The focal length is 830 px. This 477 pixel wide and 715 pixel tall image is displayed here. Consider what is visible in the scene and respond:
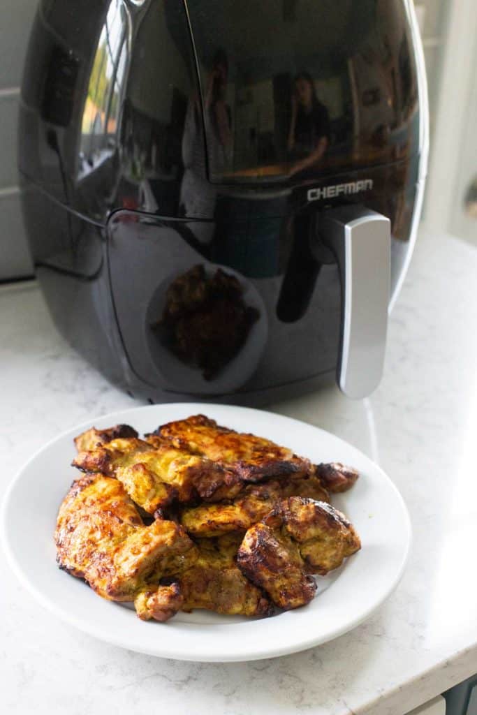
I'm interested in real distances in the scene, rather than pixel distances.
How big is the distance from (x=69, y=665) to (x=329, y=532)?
175 millimetres

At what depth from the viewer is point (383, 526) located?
0.56 m

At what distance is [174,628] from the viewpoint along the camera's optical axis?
47 cm

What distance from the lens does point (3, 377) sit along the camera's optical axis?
2.62 ft

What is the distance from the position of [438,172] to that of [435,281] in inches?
15.1

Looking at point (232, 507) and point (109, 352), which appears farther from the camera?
point (109, 352)

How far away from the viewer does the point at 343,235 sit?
63 centimetres

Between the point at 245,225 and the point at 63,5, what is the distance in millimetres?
228

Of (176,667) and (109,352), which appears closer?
(176,667)

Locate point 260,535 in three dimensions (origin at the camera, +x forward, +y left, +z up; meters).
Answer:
(0.50, -0.01, -0.11)

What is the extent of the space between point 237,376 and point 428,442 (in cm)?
18

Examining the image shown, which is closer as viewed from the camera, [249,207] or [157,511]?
[157,511]

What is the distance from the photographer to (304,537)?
20.1 inches

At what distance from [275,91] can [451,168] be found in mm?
824

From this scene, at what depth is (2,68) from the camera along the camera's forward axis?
2.88 ft

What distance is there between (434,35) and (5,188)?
67 cm

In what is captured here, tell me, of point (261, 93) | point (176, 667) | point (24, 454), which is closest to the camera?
point (176, 667)

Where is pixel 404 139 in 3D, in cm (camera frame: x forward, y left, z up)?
(68, -13, 18)

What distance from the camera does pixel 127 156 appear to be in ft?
1.99

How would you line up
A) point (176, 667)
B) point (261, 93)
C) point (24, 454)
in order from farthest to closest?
point (24, 454) > point (261, 93) > point (176, 667)

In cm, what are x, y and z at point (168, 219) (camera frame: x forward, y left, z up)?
(62, 5, 10)

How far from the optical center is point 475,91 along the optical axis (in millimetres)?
1272

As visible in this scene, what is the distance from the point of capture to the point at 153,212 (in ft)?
2.03
